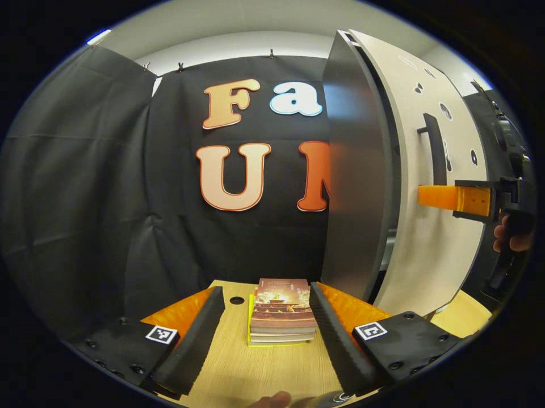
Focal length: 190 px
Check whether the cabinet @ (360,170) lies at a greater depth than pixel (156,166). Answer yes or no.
no
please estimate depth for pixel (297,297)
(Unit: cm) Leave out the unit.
48.6
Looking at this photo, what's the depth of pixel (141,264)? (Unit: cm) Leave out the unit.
64.8
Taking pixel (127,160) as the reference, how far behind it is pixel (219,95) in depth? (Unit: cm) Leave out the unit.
13.8
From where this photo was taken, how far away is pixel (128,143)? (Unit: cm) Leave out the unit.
60.5
